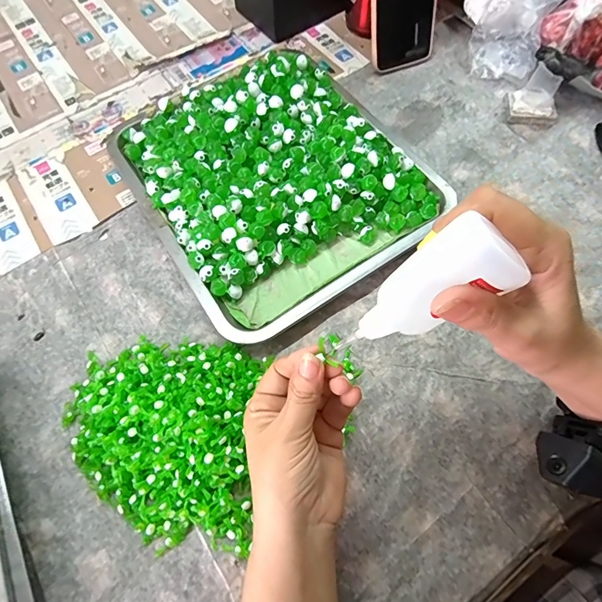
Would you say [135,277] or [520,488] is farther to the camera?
[135,277]

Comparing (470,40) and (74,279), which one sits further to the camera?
(470,40)

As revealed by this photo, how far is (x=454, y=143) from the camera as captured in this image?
0.416m

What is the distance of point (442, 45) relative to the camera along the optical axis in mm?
481

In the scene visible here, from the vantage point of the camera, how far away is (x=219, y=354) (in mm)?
320

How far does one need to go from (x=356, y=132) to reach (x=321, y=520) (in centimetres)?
34.8

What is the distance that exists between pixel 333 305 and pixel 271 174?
142mm

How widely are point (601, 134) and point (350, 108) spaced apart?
0.270 meters

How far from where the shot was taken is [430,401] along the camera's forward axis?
30.7 centimetres

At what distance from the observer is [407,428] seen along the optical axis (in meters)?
0.301

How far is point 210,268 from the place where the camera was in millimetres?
335

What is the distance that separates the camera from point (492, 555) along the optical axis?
0.263 m

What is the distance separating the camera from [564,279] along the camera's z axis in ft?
0.558

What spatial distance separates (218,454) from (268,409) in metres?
0.068

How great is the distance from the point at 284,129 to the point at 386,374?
0.265 m

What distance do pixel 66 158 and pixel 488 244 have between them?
466 millimetres

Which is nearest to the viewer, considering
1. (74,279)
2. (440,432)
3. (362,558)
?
(362,558)

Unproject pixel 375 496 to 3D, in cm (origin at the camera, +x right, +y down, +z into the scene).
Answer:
(5.6, 14.6, 28.1)

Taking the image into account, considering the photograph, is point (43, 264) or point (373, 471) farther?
point (43, 264)

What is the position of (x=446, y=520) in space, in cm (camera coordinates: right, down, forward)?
(10.5, 15.9, 27.2)

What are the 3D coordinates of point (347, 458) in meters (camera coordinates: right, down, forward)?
(0.036, 0.123, 0.293)

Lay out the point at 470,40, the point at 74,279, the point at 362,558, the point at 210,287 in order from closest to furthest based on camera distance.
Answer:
the point at 362,558 < the point at 210,287 < the point at 74,279 < the point at 470,40

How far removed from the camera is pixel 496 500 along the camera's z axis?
274 mm
